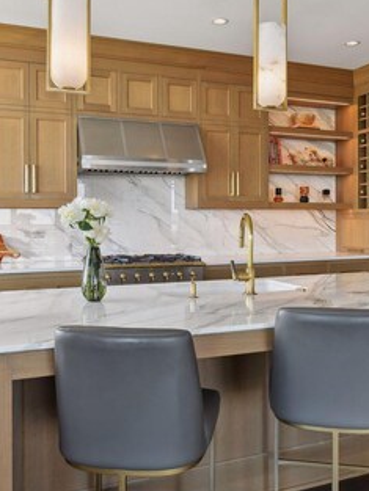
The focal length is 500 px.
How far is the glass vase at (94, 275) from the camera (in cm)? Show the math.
Edge pixels: (94, 243), (93, 302)
True size ≈ 25.6 cm
Size in pixels = sqrt((94 - 93)^2 + (302 - 243)^2) = 59 px
Distance = focal length * true size / size in pixels = 500 * 25.6 / 59 = 216.9 cm
